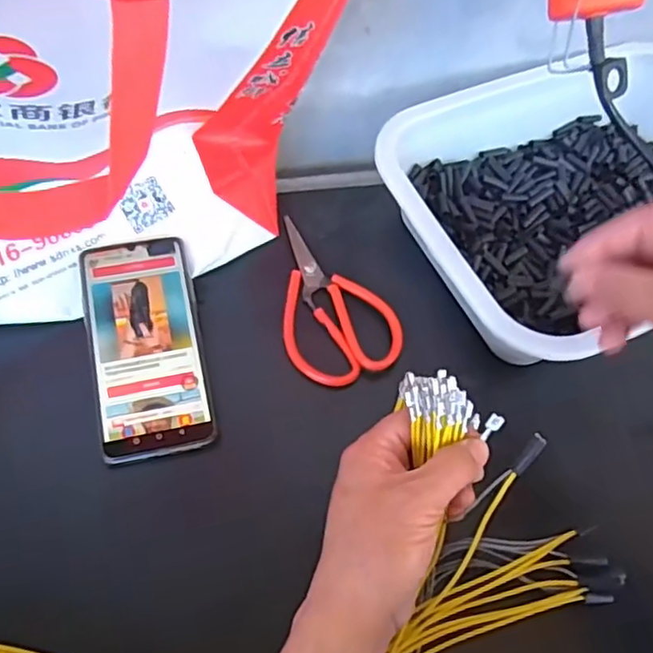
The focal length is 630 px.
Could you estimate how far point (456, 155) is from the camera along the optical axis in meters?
0.543

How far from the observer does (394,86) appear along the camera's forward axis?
0.581 metres

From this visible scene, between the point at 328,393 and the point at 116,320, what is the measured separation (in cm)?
16.3

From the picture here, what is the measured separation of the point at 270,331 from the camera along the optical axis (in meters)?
0.483

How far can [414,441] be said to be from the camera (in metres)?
0.361

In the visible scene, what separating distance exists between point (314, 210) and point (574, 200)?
0.224m

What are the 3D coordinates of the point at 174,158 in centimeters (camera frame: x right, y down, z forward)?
(-12.4, -13.7, 52.3)

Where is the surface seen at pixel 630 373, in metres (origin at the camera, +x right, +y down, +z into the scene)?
(0.219, 0.034, 0.449)

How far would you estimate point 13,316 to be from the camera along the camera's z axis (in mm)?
459

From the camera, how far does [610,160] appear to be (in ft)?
1.842

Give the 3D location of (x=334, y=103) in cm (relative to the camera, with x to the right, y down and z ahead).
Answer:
(0.8, -20.2, 58.0)

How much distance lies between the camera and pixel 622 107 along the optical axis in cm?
60.9

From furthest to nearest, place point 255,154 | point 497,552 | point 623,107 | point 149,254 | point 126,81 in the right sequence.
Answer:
point 623,107 → point 255,154 → point 149,254 → point 497,552 → point 126,81

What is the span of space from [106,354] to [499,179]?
0.352 m

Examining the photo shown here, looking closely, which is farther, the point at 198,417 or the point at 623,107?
the point at 623,107

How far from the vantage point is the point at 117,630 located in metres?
0.382

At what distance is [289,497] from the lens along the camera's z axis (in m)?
0.448

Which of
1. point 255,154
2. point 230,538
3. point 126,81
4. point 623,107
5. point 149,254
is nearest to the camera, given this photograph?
point 126,81

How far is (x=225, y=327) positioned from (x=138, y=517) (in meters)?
0.149

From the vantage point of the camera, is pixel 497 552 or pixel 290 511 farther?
pixel 290 511

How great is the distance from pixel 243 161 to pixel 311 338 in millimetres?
160

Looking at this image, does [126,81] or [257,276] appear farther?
[257,276]

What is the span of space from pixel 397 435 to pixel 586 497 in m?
0.198
